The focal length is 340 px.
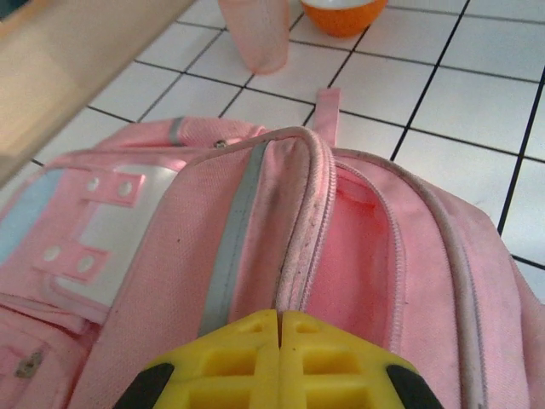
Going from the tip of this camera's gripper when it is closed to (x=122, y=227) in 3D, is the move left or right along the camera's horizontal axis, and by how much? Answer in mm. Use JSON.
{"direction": "left", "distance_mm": 104}

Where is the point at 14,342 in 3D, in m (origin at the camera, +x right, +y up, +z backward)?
(-0.159, -0.085, -0.207)

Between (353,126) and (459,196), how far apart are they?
123 mm

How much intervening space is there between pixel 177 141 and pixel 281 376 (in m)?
0.291

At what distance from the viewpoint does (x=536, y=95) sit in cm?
32.7

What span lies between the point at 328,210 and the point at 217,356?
0.062 meters

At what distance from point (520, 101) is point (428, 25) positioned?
15.5cm

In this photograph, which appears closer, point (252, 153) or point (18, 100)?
point (252, 153)

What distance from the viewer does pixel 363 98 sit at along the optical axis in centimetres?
36.8

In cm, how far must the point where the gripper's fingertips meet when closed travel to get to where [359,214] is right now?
7.1

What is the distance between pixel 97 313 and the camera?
0.643 ft

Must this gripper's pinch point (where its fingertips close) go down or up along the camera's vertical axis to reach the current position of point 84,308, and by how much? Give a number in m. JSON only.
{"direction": "down", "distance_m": 0.027}

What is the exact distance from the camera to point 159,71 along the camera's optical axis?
1.537 ft

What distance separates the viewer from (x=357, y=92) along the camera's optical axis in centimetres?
37.4

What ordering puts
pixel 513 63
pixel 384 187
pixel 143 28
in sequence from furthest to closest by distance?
pixel 143 28 > pixel 513 63 > pixel 384 187

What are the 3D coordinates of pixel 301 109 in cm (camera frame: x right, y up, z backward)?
(3.4, 10.8, -37.7)

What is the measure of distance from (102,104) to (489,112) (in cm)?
46.1

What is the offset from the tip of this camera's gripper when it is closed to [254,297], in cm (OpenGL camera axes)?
(-0.7, 0.4, -1.9)

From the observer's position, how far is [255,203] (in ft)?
0.431

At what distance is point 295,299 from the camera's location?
10.0 centimetres

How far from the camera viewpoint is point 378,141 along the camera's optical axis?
33.3 centimetres

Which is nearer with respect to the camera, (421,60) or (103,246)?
(103,246)

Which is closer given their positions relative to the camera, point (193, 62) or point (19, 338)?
point (19, 338)

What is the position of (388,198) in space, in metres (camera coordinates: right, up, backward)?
(0.050, 0.003, -0.144)

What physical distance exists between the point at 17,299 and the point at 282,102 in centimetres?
30.6

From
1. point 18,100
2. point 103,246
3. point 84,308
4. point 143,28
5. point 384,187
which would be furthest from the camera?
point 143,28

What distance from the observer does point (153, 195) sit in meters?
0.233
